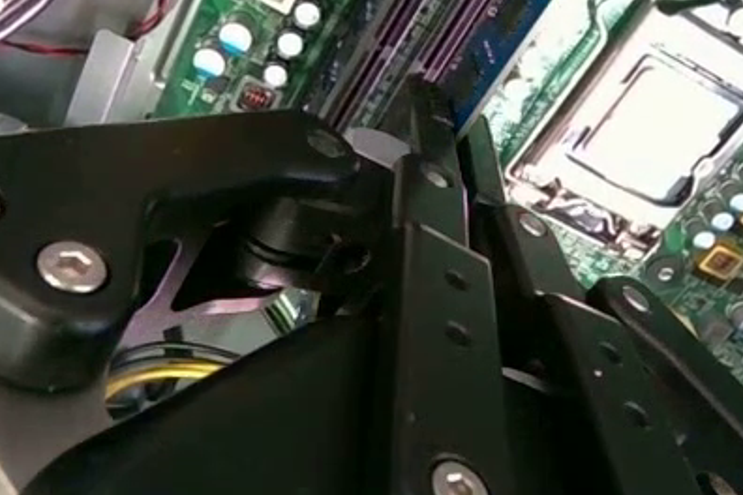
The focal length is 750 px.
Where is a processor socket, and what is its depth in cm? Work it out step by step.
Position in the image: (652, 120)
Endpoints: (571, 226), (723, 33)
Span in pixels = √((723 - 571)² + (226 - 33)²) = 246 px
Physical span ≈ 6.5 cm
Distance from the camera = focal length · physical span / span in pixels = 750 · 6.5 / 246 = 19.8 cm
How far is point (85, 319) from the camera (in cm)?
7.0
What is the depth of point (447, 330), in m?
0.09
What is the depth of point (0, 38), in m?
0.14
